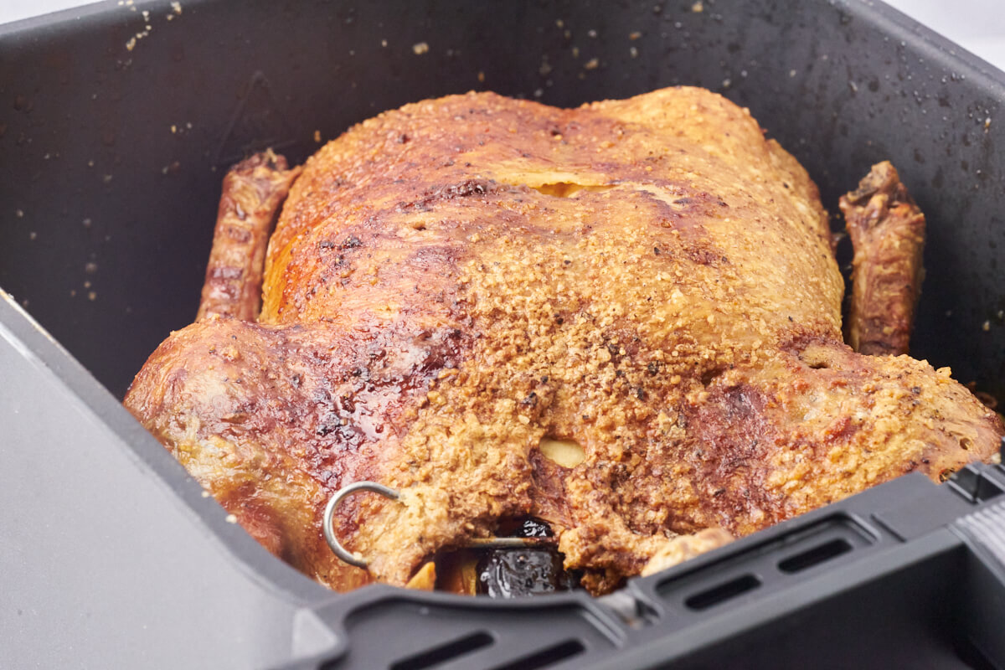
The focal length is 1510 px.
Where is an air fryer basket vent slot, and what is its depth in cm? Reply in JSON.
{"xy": [723, 593], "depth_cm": 36.4}
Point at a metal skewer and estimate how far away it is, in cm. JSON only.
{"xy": [394, 495], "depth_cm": 45.8}
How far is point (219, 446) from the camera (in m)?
0.47
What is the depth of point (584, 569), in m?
0.47
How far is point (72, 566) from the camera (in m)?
0.43
